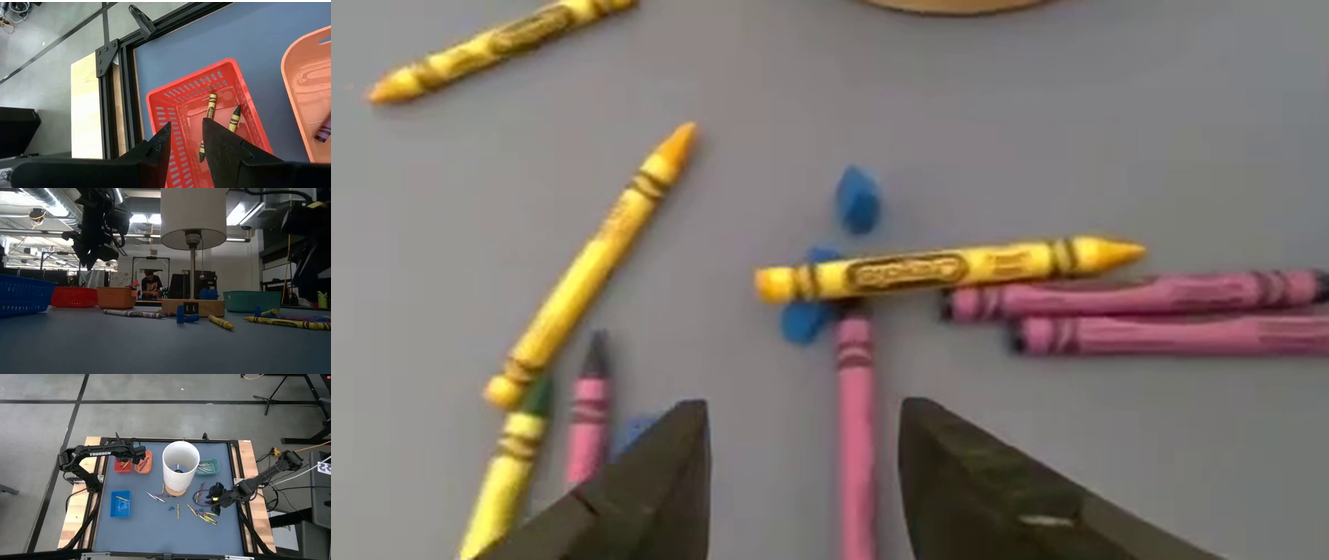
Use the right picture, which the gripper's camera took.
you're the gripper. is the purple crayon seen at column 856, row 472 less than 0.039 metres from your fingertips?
no

